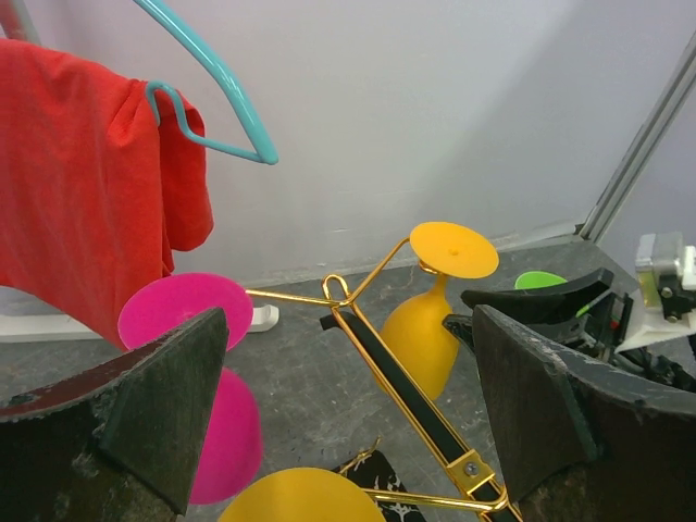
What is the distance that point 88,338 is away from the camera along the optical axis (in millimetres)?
566

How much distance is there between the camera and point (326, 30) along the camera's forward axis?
0.471 m

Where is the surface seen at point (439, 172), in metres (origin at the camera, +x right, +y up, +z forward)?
(0.131, 0.136, 0.655)

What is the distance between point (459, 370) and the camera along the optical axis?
59.9 centimetres

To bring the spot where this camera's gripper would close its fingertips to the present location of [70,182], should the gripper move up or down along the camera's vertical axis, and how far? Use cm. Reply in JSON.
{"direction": "up", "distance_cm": 7.0}

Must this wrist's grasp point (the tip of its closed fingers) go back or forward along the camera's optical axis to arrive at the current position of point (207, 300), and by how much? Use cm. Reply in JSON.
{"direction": "forward", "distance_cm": 12.0}

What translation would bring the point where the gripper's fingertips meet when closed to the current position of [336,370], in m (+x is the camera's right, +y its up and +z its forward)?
(-0.022, -0.130, 0.428)

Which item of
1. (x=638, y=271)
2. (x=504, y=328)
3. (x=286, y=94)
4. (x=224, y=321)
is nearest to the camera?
(x=504, y=328)

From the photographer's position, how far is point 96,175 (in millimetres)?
259

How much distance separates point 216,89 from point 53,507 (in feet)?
1.580

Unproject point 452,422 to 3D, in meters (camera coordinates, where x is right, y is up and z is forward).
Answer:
(0.125, -0.206, 0.537)

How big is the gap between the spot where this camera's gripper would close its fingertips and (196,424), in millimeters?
59

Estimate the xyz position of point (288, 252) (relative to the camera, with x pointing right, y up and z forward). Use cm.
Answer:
(-10.2, 1.1, 65.8)

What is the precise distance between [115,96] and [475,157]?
54.0cm

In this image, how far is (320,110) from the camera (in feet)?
1.728

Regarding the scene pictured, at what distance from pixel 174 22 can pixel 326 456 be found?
44.7 cm

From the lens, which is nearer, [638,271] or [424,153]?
[638,271]

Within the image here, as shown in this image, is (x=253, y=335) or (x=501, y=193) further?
(x=501, y=193)

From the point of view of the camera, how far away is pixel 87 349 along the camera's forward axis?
55.6 cm

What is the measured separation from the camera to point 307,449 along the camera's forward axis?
49.0cm

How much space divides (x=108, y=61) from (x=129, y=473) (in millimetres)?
470

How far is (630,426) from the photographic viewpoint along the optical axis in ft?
0.211

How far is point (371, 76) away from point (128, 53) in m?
0.268

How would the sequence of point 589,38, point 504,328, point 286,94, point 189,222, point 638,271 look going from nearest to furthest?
point 504,328
point 638,271
point 189,222
point 286,94
point 589,38

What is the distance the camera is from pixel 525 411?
0.338 ft

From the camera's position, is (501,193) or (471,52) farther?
(501,193)

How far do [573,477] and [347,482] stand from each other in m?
0.128
